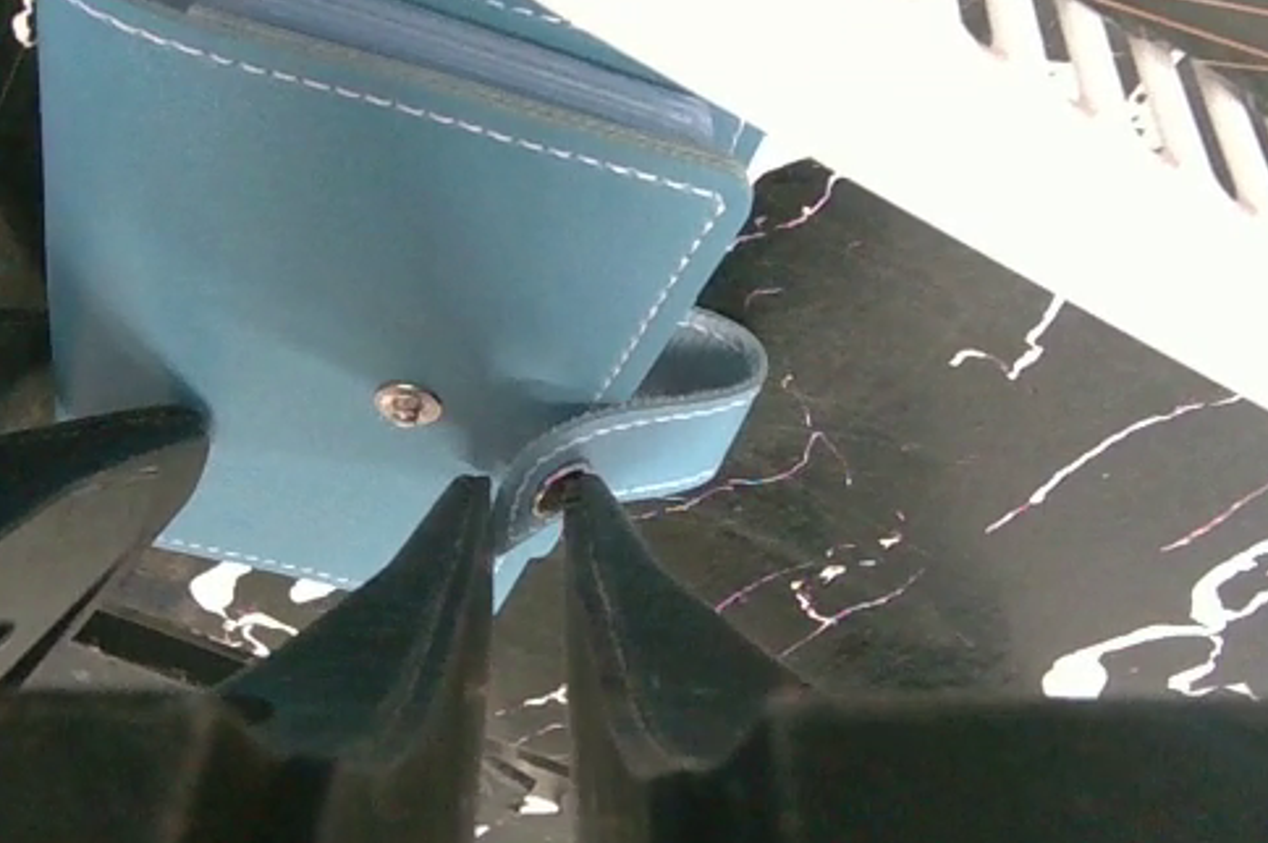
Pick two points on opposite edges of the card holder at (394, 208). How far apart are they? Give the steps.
Physical size ≈ 7.4 cm
Opposite edges: (48, 238), (732, 238)
Size in the image = 732 − 48 = 684 px
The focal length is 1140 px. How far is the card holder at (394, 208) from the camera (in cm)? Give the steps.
Depth = focal length × physical size ÷ size in the image = 1140 × 7.4 ÷ 684 = 12.3 cm
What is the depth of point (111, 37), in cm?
10.1
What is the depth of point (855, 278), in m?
0.15
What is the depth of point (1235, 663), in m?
0.21
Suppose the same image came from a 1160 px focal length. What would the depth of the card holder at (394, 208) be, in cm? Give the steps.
Depth = focal length × physical size ÷ size in the image = 1160 × 7.4 ÷ 684 = 12.5 cm
